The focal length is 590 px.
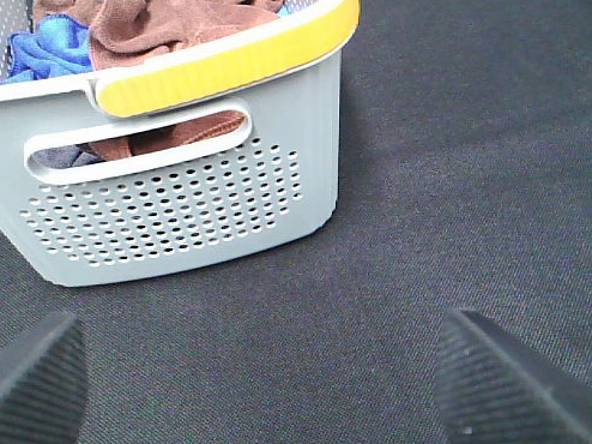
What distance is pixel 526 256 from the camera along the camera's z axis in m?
0.414

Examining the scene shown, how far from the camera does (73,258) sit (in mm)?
389

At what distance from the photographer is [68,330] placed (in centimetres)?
10.7

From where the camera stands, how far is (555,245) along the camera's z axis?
418 millimetres

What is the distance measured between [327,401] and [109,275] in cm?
17.1

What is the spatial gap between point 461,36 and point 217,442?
0.421 m

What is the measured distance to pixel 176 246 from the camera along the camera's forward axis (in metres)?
0.396

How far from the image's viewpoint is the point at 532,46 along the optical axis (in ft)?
1.791

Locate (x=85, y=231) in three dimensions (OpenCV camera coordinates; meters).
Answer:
(-0.133, 0.006, 0.368)

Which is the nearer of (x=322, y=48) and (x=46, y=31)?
(x=322, y=48)

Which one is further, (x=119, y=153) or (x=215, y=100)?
(x=119, y=153)

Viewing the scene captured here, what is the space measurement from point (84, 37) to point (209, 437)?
0.329 m

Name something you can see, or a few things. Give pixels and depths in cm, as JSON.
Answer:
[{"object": "blue cloth", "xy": [46, 49], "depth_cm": 46.8}, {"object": "reddish-brown towel", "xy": [173, 3], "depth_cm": 48.9}, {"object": "grey basket", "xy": [177, 211], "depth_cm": 36.9}]

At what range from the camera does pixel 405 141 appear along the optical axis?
488 mm

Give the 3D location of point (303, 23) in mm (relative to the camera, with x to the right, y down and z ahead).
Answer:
(4, -97, 288)

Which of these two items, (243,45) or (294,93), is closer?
(243,45)

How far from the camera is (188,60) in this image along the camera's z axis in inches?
10.85

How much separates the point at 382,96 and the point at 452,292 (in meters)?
0.200
